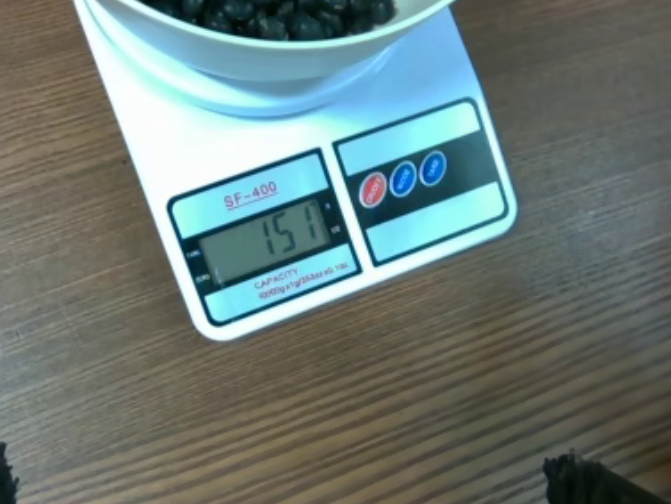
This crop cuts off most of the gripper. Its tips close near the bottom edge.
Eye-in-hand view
Robot, how far are your fingertips from the bowl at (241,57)?
A: 0.126 meters B: 0.085 meters
Answer:
A
What's the tool-frame vertical offset between the gripper's line and the scale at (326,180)?
Answer:
up by 0.003 meters
Tell me the gap between the fingertips and the display.
A: 0.061 meters B: 0.097 meters C: 0.155 meters
Answer:
C
